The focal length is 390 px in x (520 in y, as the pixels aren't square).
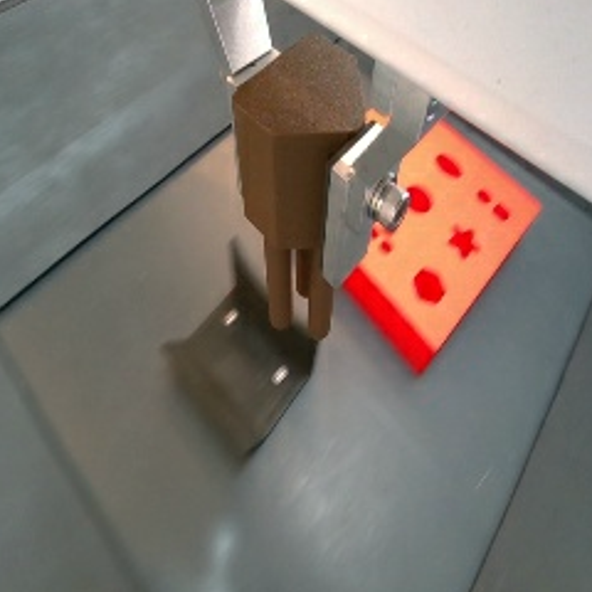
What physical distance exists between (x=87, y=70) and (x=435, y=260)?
1.492ft

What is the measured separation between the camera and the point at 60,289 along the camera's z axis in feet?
1.456

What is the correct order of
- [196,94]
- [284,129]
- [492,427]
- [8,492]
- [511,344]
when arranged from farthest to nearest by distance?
[196,94], [511,344], [492,427], [8,492], [284,129]

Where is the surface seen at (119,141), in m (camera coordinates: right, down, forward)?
(-0.229, -0.150, 0.487)

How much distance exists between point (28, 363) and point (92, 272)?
0.102 meters

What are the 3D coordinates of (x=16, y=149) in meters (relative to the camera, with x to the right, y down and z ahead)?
(-0.323, -0.127, 0.427)

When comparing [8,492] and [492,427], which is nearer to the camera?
[8,492]

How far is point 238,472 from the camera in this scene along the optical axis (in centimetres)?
38.0

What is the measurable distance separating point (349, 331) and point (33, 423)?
0.338 m

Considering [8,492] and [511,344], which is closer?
[8,492]

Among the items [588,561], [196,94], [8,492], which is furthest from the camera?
[196,94]

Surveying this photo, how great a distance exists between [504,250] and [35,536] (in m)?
0.517

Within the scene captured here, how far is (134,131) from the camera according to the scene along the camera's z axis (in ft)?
1.629

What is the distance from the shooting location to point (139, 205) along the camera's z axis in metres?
0.504

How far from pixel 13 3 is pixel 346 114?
0.498 m

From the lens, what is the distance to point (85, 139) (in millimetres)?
465

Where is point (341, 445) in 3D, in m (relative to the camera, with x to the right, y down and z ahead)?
(0.047, 0.116, 0.400)

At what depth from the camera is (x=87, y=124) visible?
0.466 m

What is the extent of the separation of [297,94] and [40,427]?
0.386 m

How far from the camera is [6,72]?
41.8cm

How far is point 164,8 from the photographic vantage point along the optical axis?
509 mm

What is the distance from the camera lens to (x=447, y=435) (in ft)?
1.357

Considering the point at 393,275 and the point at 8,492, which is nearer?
the point at 8,492
